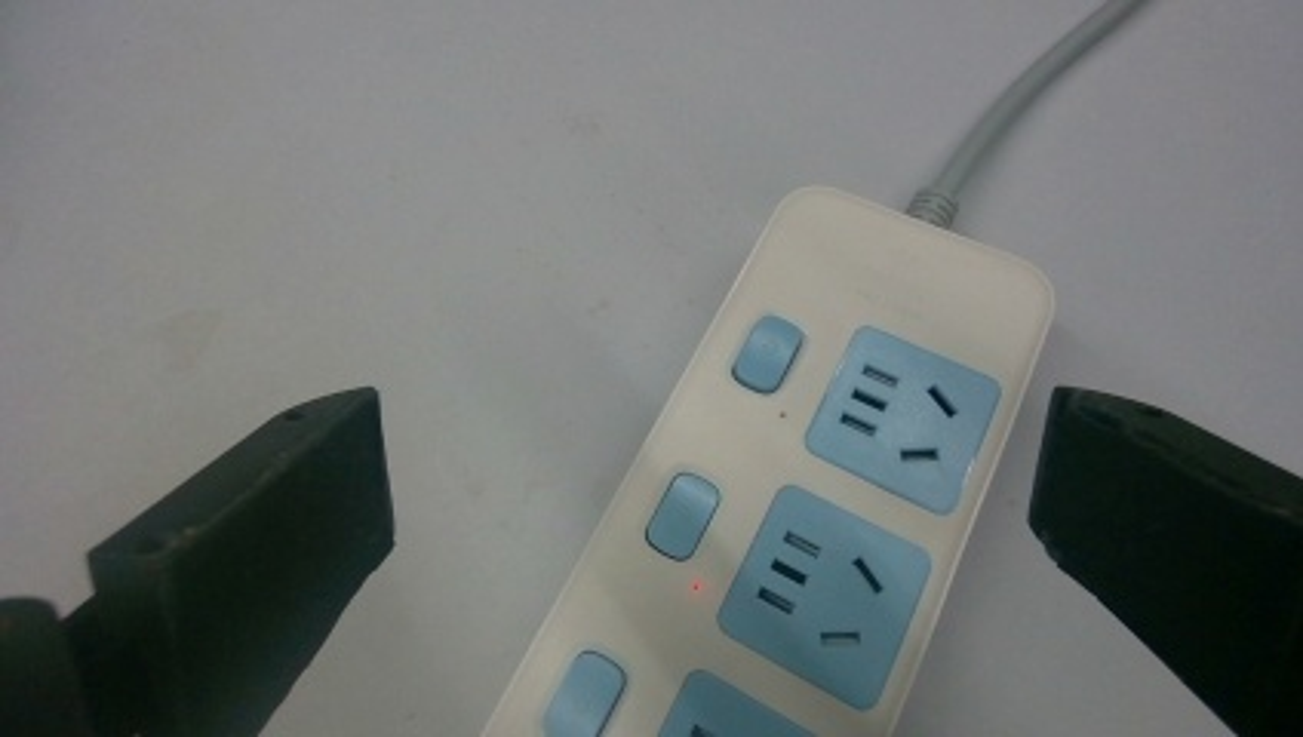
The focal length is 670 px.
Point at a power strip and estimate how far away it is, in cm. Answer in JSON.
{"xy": [739, 624], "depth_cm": 13.4}
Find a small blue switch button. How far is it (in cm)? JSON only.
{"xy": [689, 499], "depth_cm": 14.5}
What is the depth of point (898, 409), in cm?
14.7
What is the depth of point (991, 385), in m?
0.146
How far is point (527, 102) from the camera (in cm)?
22.8
